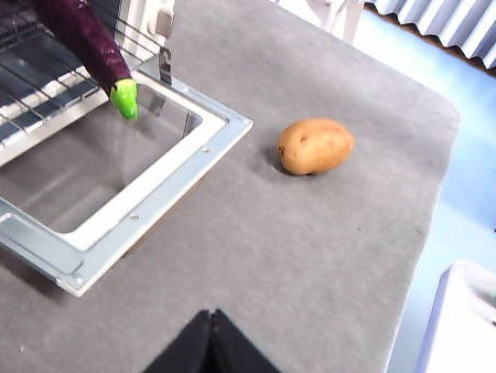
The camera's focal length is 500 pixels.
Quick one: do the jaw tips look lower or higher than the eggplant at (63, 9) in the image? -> Lower.
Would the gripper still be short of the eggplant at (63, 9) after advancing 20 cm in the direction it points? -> Yes.
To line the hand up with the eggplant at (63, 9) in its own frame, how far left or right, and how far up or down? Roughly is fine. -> Left: 0.13 m; up: 0.10 m.
